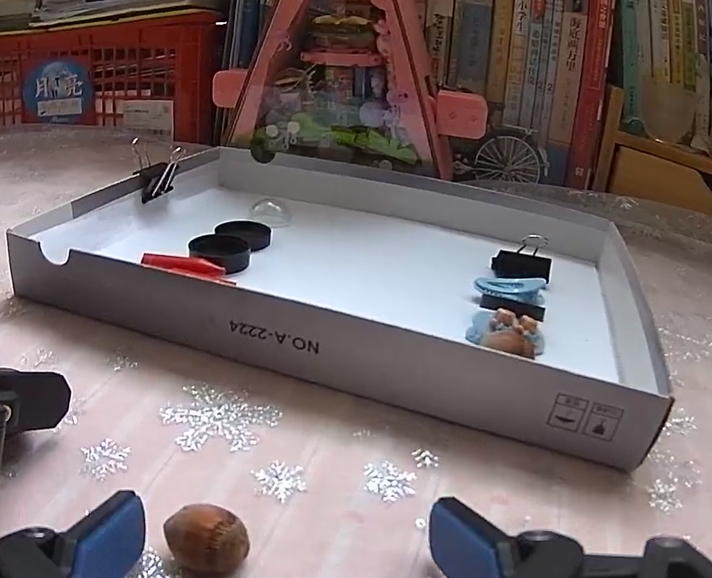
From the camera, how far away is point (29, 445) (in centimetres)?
17.9

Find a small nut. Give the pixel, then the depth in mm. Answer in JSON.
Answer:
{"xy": [207, 538], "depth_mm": 142}

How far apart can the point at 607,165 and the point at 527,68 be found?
0.384 feet

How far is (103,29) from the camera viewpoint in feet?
1.733

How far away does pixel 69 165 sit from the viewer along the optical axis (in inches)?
18.98

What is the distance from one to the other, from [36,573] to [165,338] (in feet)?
0.590

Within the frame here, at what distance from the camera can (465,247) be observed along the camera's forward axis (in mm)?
386

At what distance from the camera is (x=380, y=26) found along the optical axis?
1.377ft

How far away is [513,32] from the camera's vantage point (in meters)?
0.515

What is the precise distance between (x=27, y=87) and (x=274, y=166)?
1.217ft

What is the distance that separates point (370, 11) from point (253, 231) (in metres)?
0.202

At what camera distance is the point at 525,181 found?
1.734 ft

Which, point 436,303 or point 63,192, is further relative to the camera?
point 63,192

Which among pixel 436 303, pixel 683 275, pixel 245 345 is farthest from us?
pixel 683 275

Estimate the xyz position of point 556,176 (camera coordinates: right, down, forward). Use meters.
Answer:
(0.189, -0.109, 0.531)

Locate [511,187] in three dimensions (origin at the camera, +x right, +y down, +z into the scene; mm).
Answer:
(135, -89, 497)

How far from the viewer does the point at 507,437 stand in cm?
21.4
